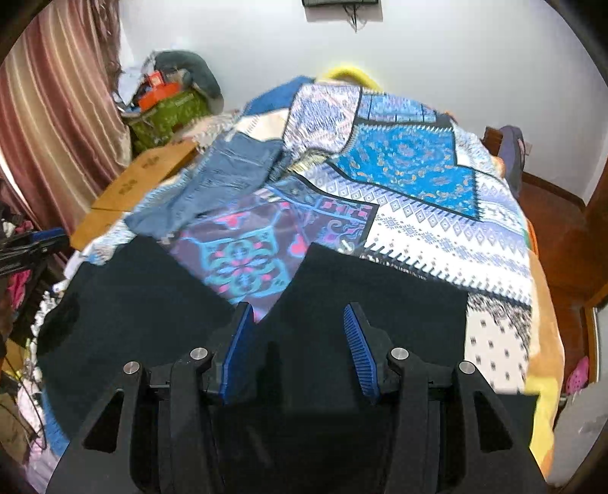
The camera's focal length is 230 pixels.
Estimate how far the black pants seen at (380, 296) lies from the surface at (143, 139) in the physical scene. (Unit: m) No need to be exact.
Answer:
about 1.80m
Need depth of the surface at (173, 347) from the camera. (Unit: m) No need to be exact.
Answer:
about 0.16m
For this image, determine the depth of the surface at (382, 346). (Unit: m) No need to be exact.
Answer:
about 0.08m
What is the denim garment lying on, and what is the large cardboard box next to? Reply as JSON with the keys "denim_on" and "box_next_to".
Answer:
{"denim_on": "the bed with the patterned cover", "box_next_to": "the denim garment"}
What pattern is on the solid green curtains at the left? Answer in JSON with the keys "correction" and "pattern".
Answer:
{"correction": "the curtains are not solid green; they are in reddish-brown and beige tones", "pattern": "vertical stripes"}
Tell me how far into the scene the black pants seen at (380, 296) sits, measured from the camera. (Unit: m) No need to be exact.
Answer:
about 0.21m
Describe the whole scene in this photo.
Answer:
A robot gripper with two black arms and blue-padded fingers reaches over a bed covered with a blue and white patchwork-patterned cloth. Black fabric and a piece of blue denim lie on the bed, with a cardboard box and a pile of items off to the left. Striped curtains hang on the left, and a plain pale wall is behind the bed.
